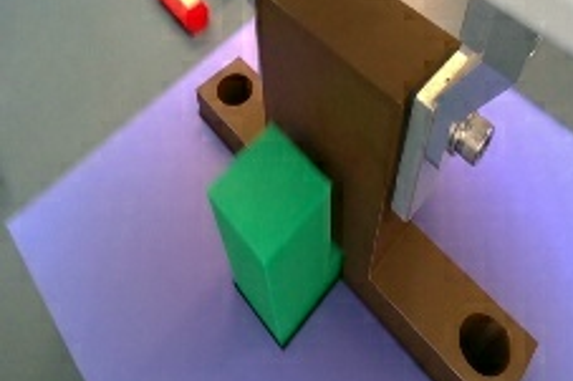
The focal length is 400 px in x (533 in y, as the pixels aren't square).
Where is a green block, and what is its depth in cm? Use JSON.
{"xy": [273, 233], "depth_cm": 12.3}
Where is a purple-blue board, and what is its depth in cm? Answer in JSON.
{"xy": [152, 359], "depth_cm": 16.3}
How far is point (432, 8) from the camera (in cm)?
33.6
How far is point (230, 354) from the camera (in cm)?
16.3
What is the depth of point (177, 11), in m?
0.324
